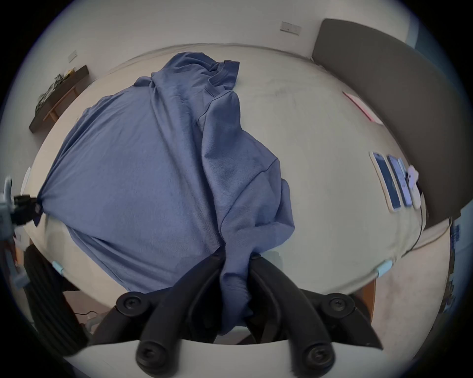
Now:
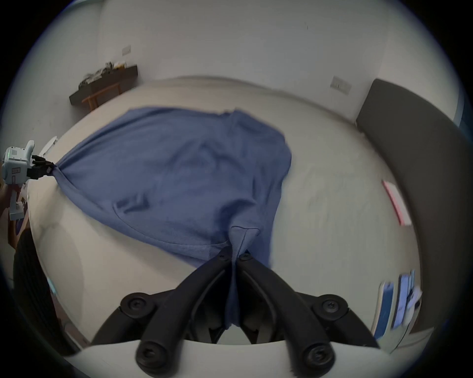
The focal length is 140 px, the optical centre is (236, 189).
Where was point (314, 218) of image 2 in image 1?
[282, 101]
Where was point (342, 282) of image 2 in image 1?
[328, 140]
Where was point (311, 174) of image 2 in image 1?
[272, 82]
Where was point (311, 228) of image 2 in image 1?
[283, 106]
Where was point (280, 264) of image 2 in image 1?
[267, 124]
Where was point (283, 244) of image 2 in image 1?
[264, 114]
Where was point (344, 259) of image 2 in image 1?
[321, 126]
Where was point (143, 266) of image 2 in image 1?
[147, 157]
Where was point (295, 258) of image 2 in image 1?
[277, 121]
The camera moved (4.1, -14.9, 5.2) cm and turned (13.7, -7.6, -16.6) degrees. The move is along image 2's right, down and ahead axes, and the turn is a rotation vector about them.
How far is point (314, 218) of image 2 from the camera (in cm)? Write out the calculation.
Same point in image 1: (282, 101)
Lens distortion: too large to triangulate
Depth ≈ 23.9 cm
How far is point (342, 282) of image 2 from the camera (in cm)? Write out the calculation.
Same point in image 1: (328, 140)
Lens distortion: too large to triangulate
Depth ≈ 16.4 cm
